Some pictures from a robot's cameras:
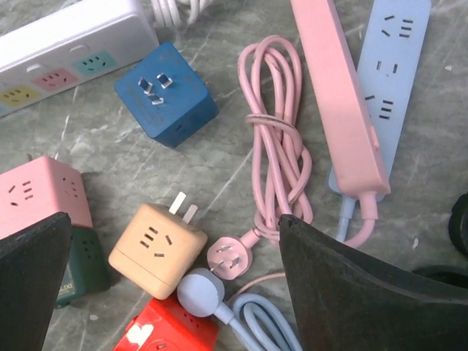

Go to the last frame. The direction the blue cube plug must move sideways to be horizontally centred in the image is right.
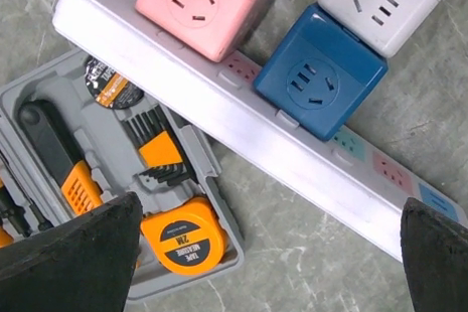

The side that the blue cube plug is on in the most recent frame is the right.
